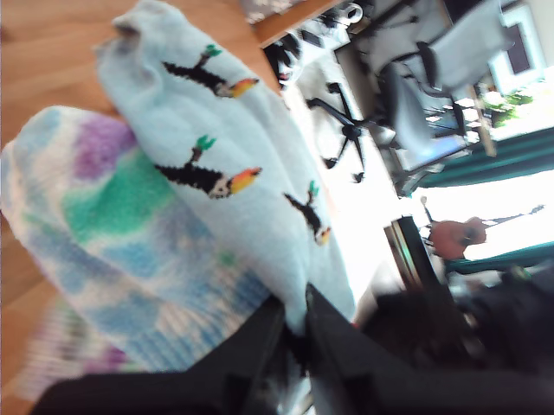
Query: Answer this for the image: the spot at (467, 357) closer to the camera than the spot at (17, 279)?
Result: yes
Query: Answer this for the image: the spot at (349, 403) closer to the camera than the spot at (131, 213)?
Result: yes
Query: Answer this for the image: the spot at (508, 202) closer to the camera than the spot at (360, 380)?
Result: no
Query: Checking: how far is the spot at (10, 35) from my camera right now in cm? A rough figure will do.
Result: 35 centimetres
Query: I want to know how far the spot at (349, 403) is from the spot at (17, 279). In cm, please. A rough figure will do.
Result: 33 centimetres
